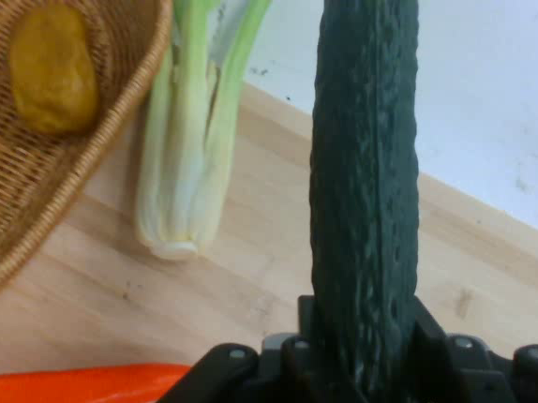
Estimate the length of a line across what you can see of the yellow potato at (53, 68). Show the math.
Actual span ≈ 5.1 cm
Endpoints: (10, 74), (95, 63)
Span in pixels = sqrt((95 - 10)^2 + (74 - 63)^2) = 86 px
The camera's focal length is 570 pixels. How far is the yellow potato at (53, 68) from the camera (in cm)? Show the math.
Depth = focal length * actual span / span in pixels = 570 * 5.1 / 86 = 33.8 cm
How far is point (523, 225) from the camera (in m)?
0.429
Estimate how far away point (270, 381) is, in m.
0.130
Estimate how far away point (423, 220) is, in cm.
41.6
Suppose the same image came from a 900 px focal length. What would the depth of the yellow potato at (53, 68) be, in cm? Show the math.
Depth = focal length * actual span / span in pixels = 900 * 5.1 / 86 = 53.4 cm
